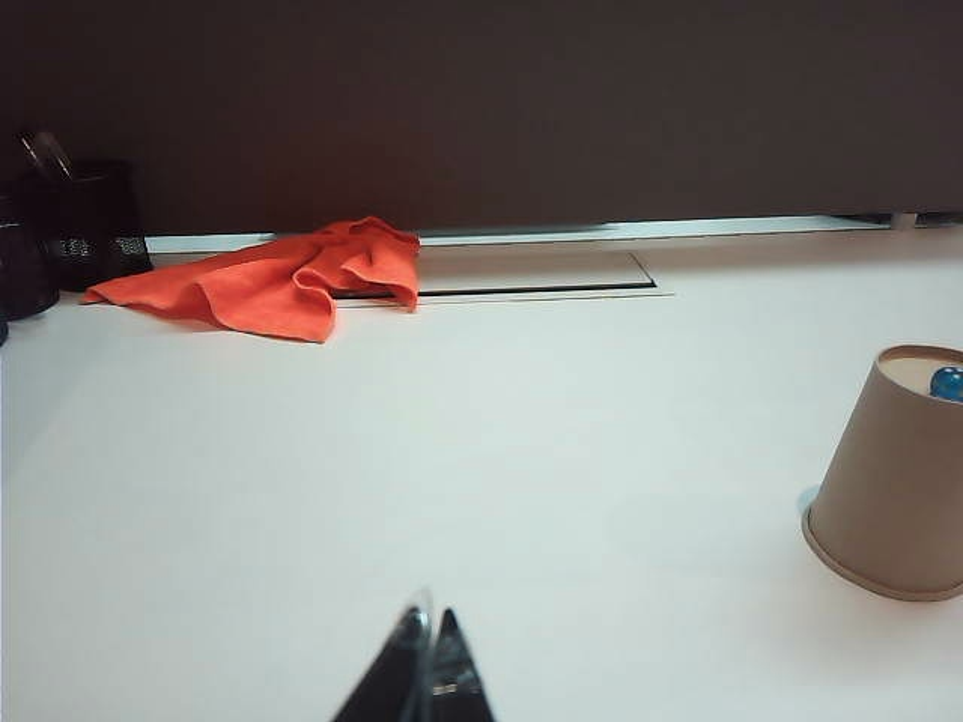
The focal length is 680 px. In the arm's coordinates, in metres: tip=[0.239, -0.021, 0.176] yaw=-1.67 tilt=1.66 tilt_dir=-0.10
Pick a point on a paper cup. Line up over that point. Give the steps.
Paper cup: at (896, 473)
Going straight down, the gripper lands: below the image
Error right in the image ≈ 0.171 m
Error up in the image ≈ 0.175 m
Image right, in the arm's axes = (cos(yaw), sin(yaw)) = (cos(-1.67), sin(-1.67)) = (-0.099, -0.995)
Image up, in the arm's axes = (-sin(yaw), cos(yaw)) = (0.995, -0.099)
Move = error right × image right + error up × image up = 0.171 × (-0.099, -0.995) + 0.175 × (0.995, -0.099) = (0.157, -0.187) m
Goal = tip + move = (0.239, -0.021) + (0.157, -0.187) = (0.396, -0.208) m
Distance to move = √(0.157² + (-0.187)²) = 0.244 m
Lined up before the move (within 0.02 m)? 0.244 ≥ 0.02, so no
